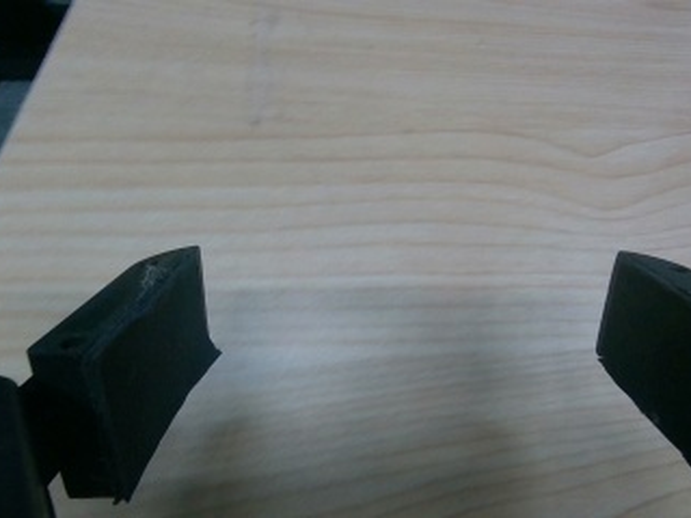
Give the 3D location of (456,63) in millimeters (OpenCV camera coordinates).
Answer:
(46, -81, 193)

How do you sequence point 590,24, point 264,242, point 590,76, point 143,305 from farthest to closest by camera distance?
point 590,24
point 590,76
point 264,242
point 143,305

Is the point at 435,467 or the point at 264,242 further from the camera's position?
the point at 264,242

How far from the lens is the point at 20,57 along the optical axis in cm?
126.8

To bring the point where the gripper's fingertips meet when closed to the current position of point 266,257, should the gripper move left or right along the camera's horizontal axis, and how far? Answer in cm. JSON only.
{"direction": "left", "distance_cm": 3.6}

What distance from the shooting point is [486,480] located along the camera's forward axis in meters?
0.106

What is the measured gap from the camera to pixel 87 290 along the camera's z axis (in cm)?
12.9

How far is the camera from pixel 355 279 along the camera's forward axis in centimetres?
13.4

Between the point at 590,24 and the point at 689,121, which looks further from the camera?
the point at 590,24

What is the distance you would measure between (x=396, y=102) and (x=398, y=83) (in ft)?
0.040

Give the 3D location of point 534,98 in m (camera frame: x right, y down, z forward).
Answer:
(0.075, -0.064, 0.182)

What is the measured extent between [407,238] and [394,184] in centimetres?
2.2

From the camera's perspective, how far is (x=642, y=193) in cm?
15.6

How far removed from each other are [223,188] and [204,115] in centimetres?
3.6

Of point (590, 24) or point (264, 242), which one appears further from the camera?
point (590, 24)

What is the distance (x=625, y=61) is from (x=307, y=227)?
16.3cm

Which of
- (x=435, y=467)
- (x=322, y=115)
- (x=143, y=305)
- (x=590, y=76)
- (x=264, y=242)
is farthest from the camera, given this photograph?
(x=590, y=76)

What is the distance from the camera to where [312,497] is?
0.103 meters

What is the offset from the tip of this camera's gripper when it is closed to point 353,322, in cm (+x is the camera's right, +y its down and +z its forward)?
(-1.1, 1.0, 1.4)

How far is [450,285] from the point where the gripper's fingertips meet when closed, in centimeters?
2.7

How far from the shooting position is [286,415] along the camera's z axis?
11.3 cm

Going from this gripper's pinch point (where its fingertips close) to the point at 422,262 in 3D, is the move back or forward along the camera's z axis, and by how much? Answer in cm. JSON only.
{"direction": "forward", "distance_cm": 2.5}

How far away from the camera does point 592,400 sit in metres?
0.117

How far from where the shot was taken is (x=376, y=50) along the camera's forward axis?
0.196m

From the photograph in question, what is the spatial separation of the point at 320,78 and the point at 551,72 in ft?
0.317

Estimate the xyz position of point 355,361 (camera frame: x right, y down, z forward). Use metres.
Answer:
(0.003, 0.026, 0.121)

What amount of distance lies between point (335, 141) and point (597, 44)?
135 mm
